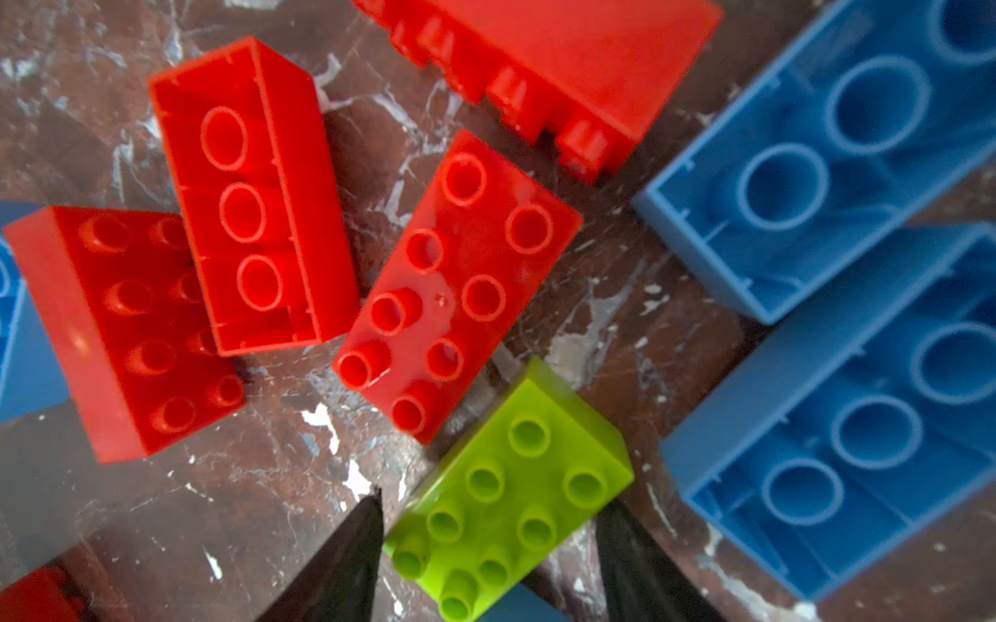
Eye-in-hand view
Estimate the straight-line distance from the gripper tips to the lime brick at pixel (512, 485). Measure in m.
0.017 metres.
